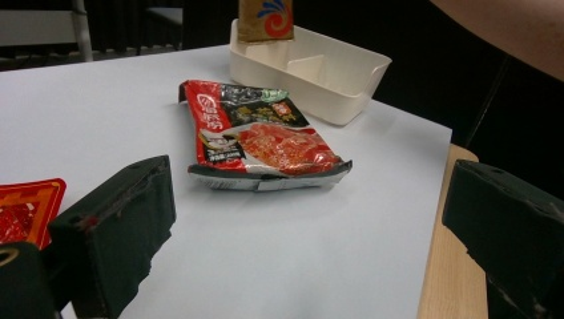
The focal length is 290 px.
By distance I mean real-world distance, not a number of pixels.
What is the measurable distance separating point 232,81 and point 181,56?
0.422 feet

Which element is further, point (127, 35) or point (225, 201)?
point (127, 35)

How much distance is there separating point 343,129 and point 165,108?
242 mm

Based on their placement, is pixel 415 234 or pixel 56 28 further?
pixel 56 28

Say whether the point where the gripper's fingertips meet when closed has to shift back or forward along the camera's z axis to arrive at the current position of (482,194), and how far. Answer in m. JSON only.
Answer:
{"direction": "back", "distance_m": 0.038}

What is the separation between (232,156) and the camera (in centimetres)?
23.7

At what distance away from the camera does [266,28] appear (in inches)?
17.46

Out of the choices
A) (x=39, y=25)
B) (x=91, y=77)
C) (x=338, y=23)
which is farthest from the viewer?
(x=39, y=25)

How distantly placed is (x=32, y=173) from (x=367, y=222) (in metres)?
0.280

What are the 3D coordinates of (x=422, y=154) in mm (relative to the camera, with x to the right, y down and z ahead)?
(198, -7, 408)

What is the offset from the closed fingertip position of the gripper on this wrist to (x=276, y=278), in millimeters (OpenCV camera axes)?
(-14, 73, 82)

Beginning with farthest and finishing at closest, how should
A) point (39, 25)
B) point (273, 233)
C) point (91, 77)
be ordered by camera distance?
point (39, 25) > point (91, 77) > point (273, 233)

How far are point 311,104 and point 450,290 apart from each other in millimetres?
277

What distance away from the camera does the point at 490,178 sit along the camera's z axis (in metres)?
0.075

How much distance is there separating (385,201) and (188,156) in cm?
20.5

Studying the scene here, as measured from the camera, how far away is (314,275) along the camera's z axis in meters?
0.204

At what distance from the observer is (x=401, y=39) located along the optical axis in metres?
0.678

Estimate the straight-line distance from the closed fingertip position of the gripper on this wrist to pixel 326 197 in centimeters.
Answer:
17.3

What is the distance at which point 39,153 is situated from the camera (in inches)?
9.60

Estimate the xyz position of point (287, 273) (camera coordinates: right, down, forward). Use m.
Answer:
(0.004, 0.079, 0.201)

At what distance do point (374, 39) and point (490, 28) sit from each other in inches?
16.40

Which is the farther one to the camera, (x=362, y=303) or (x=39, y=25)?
(x=39, y=25)

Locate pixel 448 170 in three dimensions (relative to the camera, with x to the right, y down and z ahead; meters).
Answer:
(0.233, 0.015, 0.401)

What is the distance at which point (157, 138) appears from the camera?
299 millimetres

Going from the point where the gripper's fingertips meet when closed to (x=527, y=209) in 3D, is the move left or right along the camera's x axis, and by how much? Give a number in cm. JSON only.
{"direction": "right", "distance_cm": 4.4}

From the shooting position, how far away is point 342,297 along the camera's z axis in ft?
0.638

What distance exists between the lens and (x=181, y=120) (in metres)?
0.342
